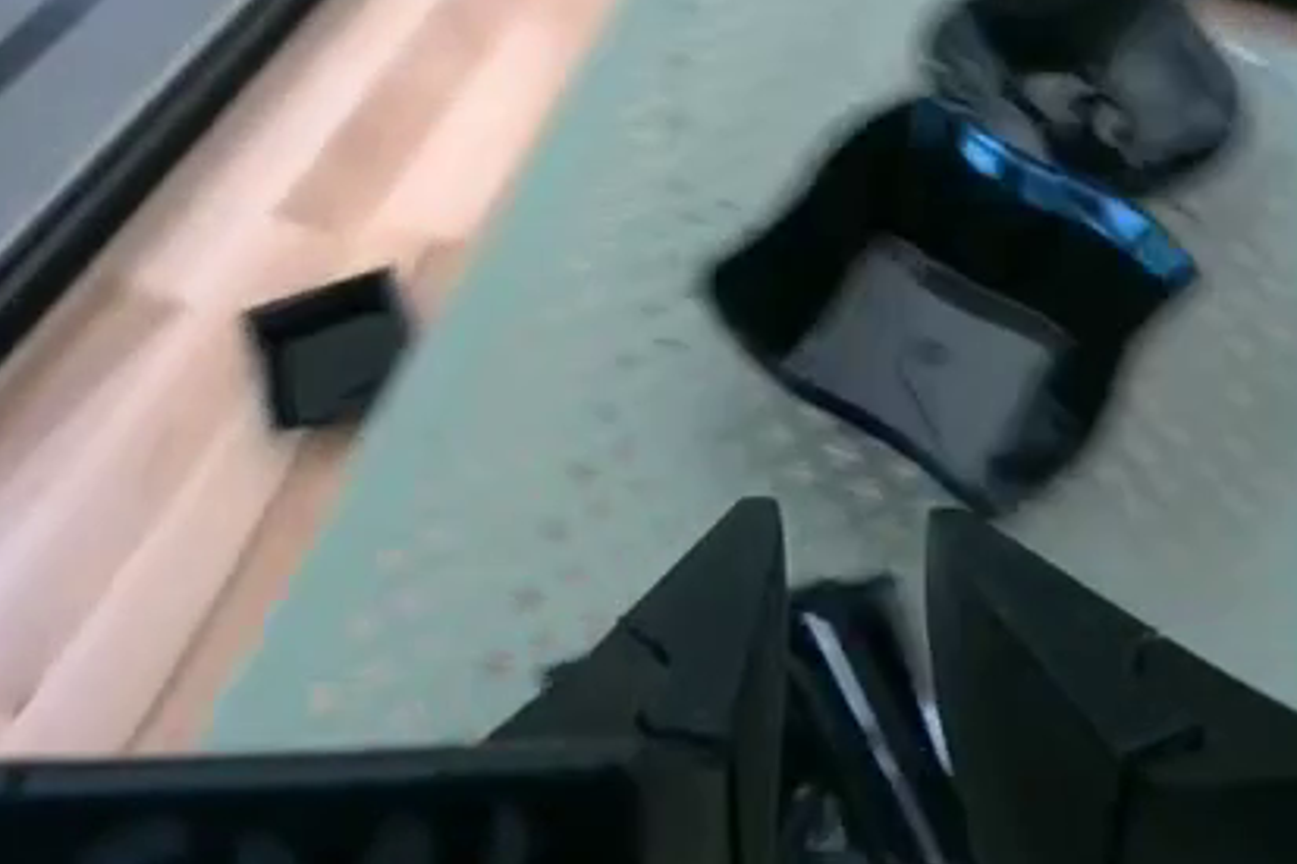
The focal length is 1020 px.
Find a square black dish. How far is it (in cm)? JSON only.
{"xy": [943, 293], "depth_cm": 26.2}
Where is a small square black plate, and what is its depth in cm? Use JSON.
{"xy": [331, 334], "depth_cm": 41.5}
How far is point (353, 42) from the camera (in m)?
0.507
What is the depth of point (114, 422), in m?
0.391
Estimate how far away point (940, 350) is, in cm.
25.3
